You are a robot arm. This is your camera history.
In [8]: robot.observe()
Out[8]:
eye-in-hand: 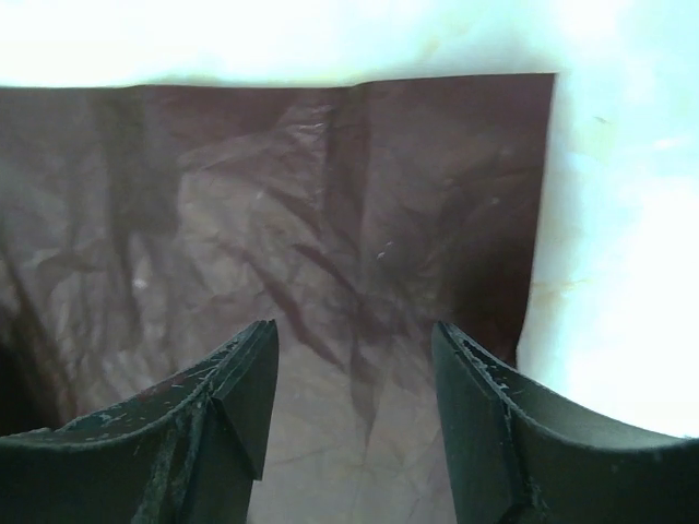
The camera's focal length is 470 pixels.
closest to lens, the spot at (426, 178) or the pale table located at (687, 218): The pale table located at (687, 218)
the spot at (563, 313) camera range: 15.2 centimeters
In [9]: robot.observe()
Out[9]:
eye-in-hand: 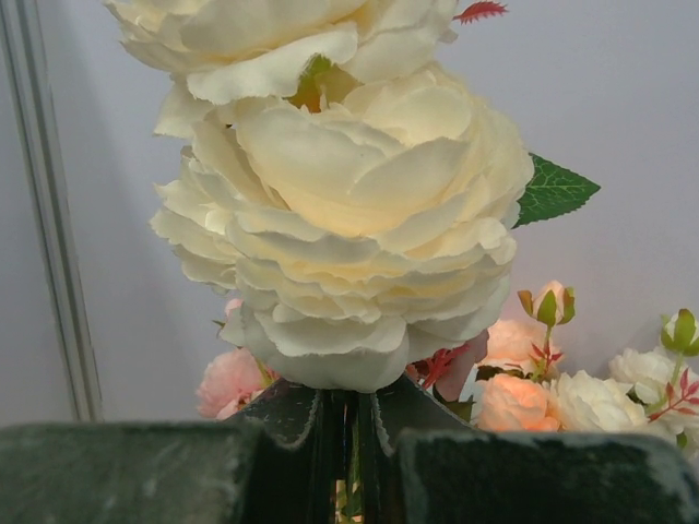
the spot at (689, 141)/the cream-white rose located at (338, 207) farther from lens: The spot at (689, 141)
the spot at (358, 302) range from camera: 8.2 centimeters
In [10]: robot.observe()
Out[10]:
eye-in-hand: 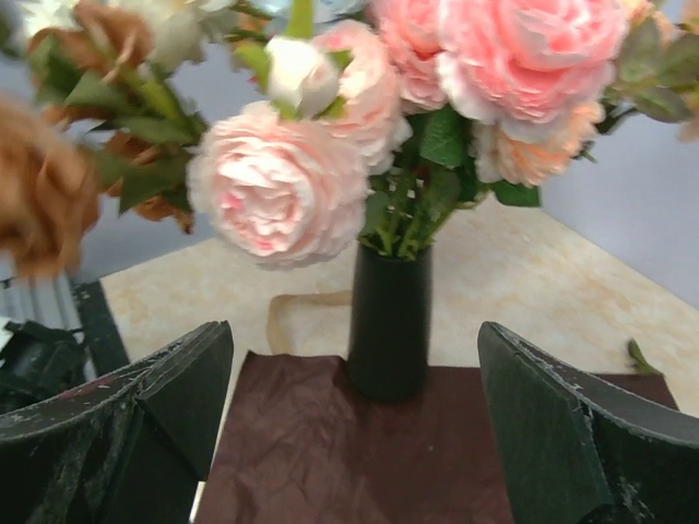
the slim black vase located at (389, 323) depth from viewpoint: 47.5 centimeters
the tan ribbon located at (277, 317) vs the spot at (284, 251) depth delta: 45.9 centimeters
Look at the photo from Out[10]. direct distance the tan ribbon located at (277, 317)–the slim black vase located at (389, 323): 22.7 centimeters
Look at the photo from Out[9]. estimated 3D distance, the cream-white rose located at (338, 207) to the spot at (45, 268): 71.9 centimeters
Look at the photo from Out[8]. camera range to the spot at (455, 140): 15.8 centimeters
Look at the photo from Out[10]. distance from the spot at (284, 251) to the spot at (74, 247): 7.7 centimeters
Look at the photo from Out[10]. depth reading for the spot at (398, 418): 53.7 centimeters
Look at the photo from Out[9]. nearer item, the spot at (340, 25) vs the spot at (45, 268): The spot at (340, 25)
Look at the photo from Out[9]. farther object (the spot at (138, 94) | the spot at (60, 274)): The spot at (60, 274)
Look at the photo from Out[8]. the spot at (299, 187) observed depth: 18.5 centimeters
